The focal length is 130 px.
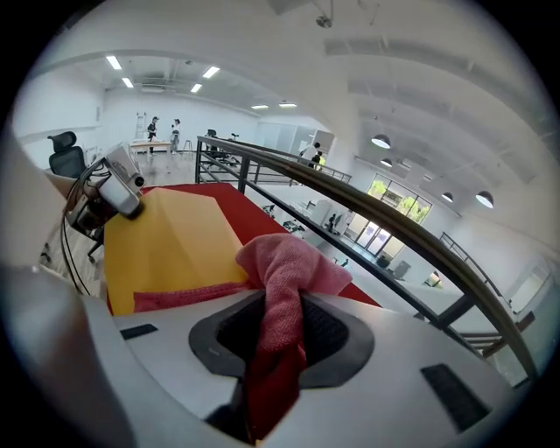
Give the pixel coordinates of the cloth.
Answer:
(284, 270)

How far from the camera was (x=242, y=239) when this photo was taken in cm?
30.8
